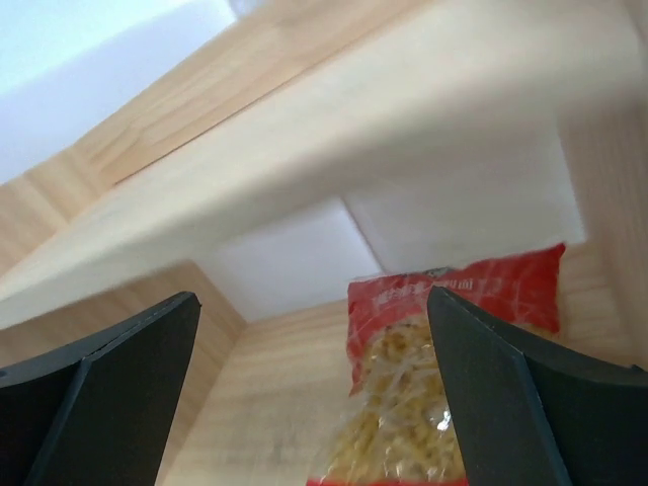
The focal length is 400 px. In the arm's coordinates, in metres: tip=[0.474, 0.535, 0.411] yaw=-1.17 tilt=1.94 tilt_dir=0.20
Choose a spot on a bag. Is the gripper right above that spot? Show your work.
Bag: at (399, 440)
Going straight down, the gripper lands at: (311, 297)
Error right in the image ≈ -0.011 m, ignoring height (the point only appears right of the landing spot because of the viewpoint)
Error up in the image ≈ 0.022 m, ignoring height (the point only appears below the landing spot because of the viewpoint)
Image right, in the arm's axes = (cos(yaw), sin(yaw)) = (cos(-1.17), sin(-1.17)) = (0.390, -0.921)
Image up, in the arm's axes = (-sin(yaw), cos(yaw)) = (0.921, 0.390)
Move = error right × image right + error up × image up = -0.011 × (0.390, -0.921) + 0.022 × (0.921, 0.390) = (0.016, 0.019) m
Target = tip + move = (0.474, 0.535) + (0.016, 0.019) = (0.490, 0.554) m
Distance to move = √(0.016² + 0.019²) = 0.025 m
Lined up (within 0.02 m)? 0.025 ≥ 0.02, so no
